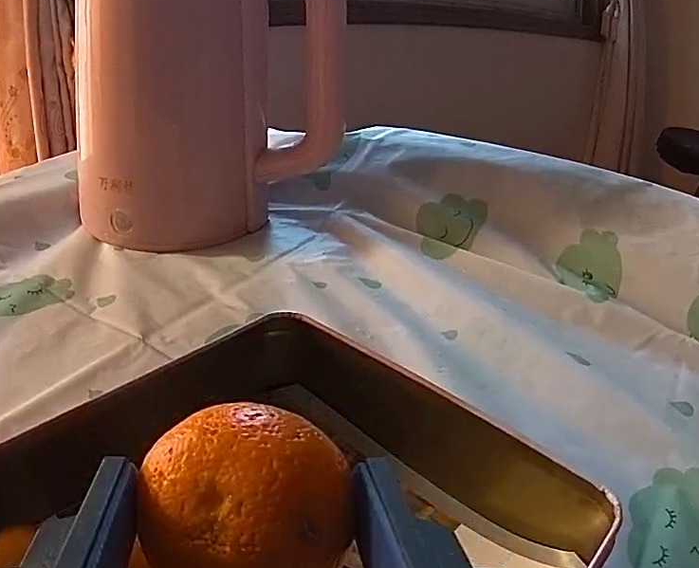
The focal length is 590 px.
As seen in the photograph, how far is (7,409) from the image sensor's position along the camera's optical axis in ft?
0.73

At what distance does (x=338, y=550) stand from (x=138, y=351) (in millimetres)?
193

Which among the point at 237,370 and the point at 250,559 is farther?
the point at 237,370

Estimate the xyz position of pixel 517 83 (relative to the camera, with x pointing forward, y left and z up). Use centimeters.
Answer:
(178.1, -56.7, 64.9)

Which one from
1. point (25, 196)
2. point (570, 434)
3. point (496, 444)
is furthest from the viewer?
point (25, 196)

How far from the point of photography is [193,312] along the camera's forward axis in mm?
303

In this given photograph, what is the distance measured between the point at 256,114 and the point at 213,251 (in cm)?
9.6

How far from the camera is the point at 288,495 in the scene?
0.10 m

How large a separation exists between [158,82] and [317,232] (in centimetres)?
14.6

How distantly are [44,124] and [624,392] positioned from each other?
0.90m

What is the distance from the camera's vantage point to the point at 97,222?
1.221 ft

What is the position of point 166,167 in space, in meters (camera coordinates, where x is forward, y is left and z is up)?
(0.350, 0.113, 0.075)

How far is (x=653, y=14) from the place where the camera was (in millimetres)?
2046

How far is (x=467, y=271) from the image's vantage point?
1.145ft

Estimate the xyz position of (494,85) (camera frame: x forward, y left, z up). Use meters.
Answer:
(1.711, -0.468, 0.612)

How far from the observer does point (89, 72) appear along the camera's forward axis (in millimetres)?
329

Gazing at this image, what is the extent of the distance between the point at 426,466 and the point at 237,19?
27.4 cm

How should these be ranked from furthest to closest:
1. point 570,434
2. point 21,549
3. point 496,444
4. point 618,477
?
1. point 570,434
2. point 618,477
3. point 496,444
4. point 21,549

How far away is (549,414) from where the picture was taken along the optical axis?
9.81 inches

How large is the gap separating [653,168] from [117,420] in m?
2.47

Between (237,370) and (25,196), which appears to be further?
(25,196)

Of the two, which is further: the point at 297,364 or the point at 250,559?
the point at 297,364

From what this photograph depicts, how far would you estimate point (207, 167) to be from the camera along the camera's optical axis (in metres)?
0.36
